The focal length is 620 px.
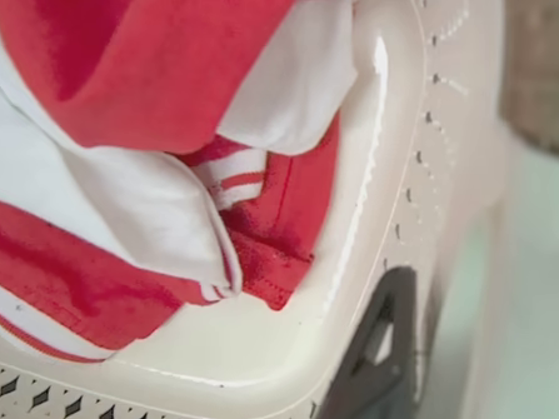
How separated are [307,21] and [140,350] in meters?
0.134

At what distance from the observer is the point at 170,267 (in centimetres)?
18.9

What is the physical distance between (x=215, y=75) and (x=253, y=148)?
3.9cm

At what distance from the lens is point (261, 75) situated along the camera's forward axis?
169mm

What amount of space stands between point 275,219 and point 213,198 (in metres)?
0.020

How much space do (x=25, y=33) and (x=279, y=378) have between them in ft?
0.455

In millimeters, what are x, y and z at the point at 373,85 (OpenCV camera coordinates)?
(29, -39, 194)

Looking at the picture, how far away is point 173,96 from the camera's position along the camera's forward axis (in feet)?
0.497

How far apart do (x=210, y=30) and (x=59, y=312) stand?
0.364 feet

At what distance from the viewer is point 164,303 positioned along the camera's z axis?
0.218 metres

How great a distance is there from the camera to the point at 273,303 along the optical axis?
0.210m

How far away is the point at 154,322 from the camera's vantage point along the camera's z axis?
0.218 meters

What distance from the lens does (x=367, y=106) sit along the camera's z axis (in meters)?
0.196

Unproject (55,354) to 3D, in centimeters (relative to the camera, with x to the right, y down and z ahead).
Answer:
(-7.6, 5.1, 23.7)

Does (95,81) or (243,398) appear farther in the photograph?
(243,398)

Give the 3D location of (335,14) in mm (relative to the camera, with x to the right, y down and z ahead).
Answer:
(15, -52, 171)

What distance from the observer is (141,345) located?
0.236m

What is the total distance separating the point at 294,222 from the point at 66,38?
0.083m

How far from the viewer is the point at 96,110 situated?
0.151 meters
